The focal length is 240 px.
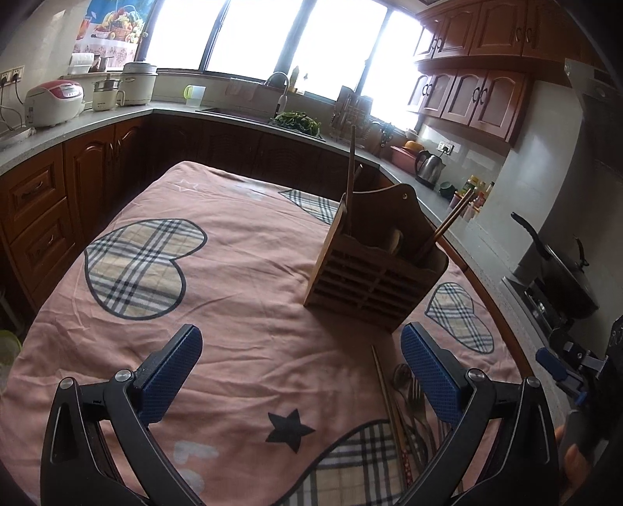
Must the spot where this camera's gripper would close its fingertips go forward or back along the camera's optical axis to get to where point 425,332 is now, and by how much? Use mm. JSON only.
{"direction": "back", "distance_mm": 35}

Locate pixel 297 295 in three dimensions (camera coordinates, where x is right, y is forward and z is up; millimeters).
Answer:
(-4, 325, -54)

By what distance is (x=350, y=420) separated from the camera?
0.200m

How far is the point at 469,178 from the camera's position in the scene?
120.5cm

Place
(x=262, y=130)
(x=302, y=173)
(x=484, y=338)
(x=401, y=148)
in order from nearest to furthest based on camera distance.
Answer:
1. (x=484, y=338)
2. (x=262, y=130)
3. (x=302, y=173)
4. (x=401, y=148)

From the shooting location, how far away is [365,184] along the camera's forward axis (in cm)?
138.3

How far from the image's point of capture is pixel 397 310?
300 mm

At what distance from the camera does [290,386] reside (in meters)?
0.214

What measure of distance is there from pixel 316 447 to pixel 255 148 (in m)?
1.370

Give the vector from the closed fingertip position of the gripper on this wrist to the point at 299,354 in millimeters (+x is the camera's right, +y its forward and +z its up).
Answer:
(0, 119, -75)

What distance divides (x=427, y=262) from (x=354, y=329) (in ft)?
0.438

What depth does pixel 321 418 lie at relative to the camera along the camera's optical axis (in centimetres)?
19.5

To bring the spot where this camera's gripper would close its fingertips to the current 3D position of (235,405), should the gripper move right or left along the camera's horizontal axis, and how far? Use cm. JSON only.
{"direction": "left", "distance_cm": 5.7}

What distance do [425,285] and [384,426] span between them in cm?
17.6

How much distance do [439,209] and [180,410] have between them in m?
1.106

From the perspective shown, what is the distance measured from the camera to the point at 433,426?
8.06 inches

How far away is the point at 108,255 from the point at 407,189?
0.407m

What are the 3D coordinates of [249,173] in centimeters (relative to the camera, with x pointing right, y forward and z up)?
(-30.0, 135.2, 48.4)

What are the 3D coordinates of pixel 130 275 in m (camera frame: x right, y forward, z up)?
(-0.210, 0.243, -0.025)

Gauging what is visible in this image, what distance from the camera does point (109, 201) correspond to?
3.134 ft

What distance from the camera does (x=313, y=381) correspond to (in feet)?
0.746

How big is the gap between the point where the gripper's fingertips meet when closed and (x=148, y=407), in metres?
0.091

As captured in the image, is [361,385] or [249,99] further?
[249,99]

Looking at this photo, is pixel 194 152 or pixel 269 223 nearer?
pixel 269 223

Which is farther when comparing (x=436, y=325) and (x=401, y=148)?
(x=401, y=148)

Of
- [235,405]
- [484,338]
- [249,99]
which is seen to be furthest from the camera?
[249,99]

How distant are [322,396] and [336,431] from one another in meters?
0.042
